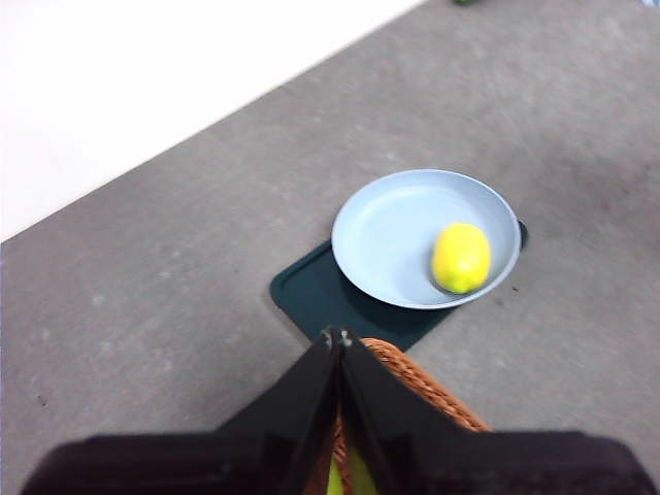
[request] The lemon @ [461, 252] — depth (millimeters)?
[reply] 456 mm
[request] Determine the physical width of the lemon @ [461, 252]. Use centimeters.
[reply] 5.6 cm
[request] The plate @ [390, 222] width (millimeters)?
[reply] 203 mm
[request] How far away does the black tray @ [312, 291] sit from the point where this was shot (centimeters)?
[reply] 51.8 cm
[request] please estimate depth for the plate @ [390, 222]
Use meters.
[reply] 0.568 m
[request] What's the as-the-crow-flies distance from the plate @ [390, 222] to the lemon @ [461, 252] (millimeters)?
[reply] 130 mm
